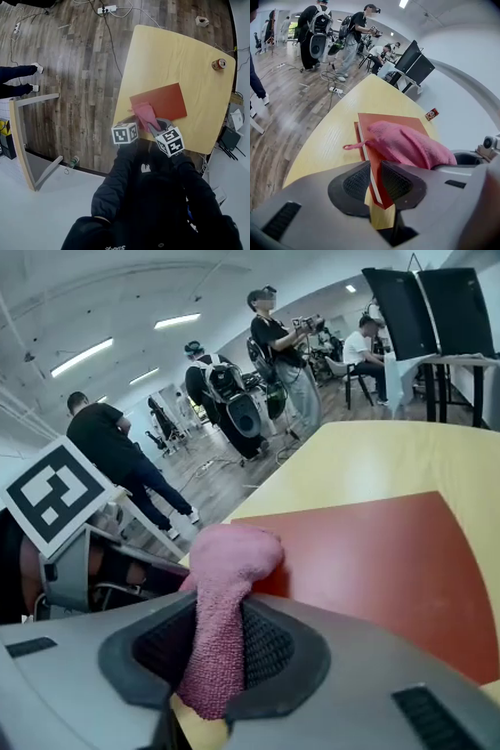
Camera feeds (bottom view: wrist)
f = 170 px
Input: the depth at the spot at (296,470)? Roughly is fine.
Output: 0.3 meters
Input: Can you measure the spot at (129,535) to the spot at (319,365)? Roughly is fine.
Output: 5.4 meters
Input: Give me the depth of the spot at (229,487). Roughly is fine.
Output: 1.9 meters
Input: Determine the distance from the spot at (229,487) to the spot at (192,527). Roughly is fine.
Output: 0.6 meters
